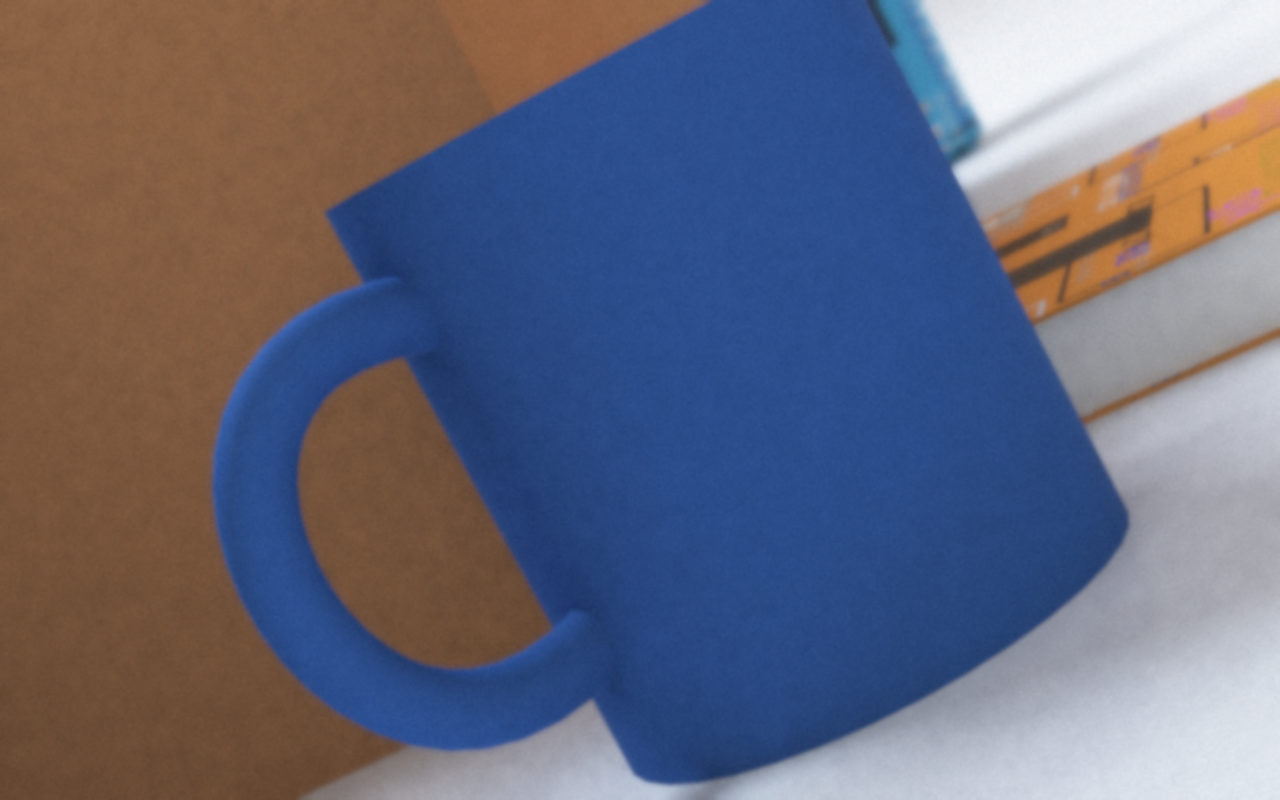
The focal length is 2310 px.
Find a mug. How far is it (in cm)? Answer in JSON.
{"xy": [691, 406], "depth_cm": 27.0}
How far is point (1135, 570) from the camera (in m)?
0.280
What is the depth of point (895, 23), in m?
0.820
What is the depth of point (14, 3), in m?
0.373
